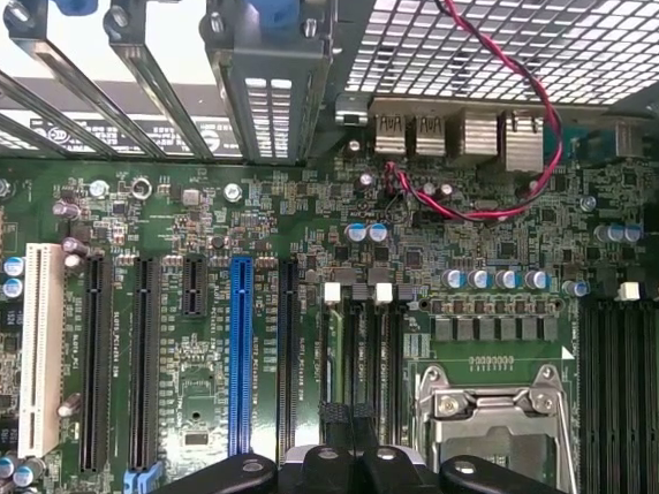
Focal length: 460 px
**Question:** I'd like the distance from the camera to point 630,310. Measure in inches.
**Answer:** 8.6 in.

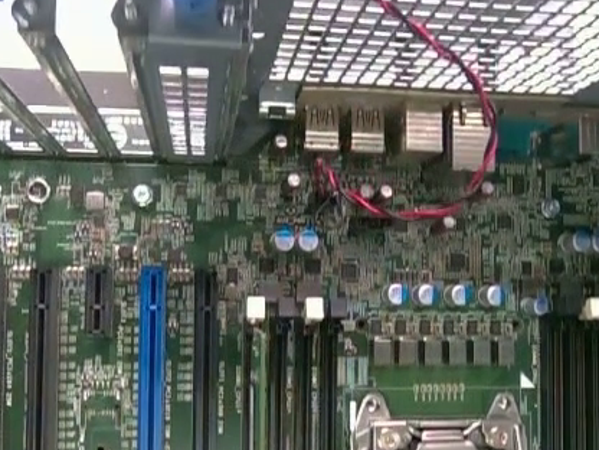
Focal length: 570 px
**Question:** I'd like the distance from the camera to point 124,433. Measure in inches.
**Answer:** 8.2 in.

